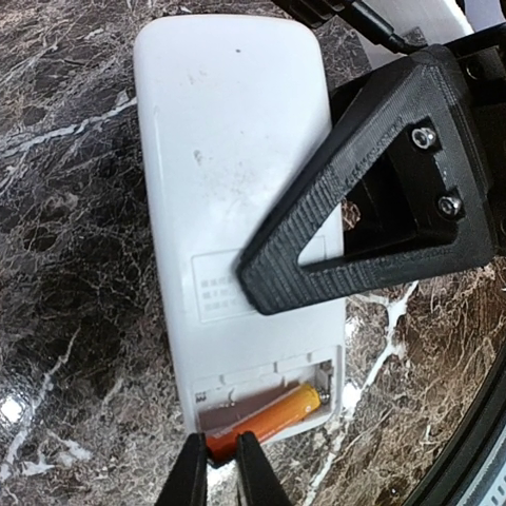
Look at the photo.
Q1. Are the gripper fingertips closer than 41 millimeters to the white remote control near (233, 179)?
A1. nope

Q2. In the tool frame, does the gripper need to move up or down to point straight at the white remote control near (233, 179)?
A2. up

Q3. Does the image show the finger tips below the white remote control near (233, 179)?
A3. yep

